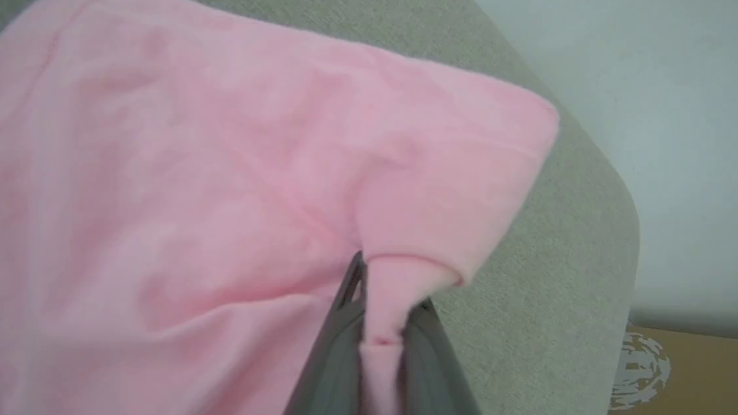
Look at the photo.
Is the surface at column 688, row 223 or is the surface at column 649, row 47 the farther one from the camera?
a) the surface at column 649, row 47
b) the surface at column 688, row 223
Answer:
b
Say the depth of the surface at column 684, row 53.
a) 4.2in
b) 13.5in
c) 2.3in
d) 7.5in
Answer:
b
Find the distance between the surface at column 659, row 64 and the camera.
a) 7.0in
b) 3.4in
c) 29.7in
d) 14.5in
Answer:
d
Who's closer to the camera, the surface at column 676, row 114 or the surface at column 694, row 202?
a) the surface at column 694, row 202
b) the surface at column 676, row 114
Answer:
b
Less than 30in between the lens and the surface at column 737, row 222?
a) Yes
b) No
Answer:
a
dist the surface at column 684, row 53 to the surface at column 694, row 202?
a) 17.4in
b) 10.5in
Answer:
b
